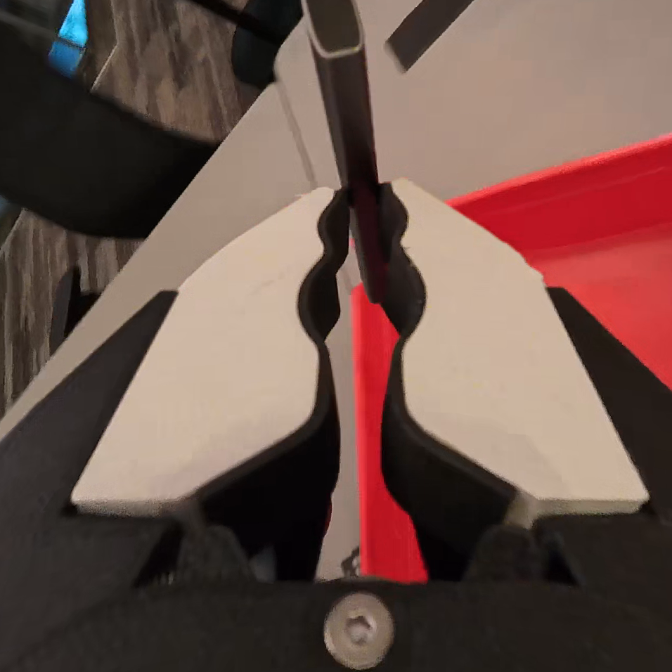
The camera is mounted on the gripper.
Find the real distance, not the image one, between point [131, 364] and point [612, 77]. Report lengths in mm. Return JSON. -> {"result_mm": 380}
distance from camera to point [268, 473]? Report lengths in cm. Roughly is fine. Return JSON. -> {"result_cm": 7}
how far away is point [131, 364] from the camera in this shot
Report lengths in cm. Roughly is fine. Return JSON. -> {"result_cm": 8}
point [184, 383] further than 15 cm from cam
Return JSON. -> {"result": false}
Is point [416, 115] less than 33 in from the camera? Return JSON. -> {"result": true}
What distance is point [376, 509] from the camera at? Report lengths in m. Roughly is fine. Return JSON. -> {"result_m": 0.36}
